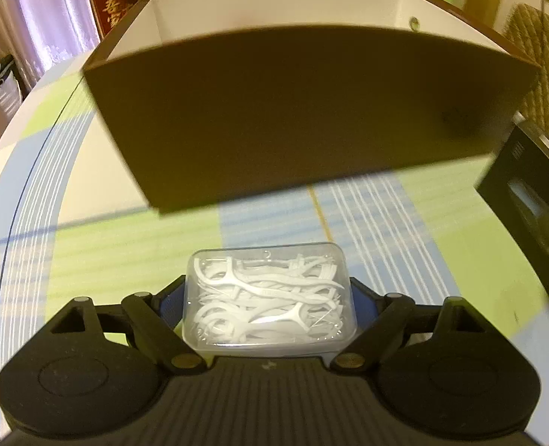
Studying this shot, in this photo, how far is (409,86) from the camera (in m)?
0.13

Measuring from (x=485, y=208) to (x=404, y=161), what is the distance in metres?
0.09

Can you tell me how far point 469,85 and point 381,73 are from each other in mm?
77

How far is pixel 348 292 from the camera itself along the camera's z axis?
0.427ft

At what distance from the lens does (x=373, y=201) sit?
0.645ft

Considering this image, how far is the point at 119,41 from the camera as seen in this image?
132mm

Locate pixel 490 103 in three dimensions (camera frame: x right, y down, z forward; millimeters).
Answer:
(168, -90, 152)

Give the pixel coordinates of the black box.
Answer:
(528,213)

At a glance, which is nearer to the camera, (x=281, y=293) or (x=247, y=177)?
(x=281, y=293)

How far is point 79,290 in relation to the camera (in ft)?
0.52

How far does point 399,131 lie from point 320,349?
0.14 meters

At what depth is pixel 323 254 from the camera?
0.467 ft

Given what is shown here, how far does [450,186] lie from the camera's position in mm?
204

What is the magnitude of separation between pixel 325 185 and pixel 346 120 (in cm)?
6.4

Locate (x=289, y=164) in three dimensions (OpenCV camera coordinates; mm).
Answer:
(9, -36, 170)

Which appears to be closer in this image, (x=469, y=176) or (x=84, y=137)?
(x=469, y=176)

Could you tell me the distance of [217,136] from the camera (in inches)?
5.49

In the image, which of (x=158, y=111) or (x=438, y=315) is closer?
(x=438, y=315)
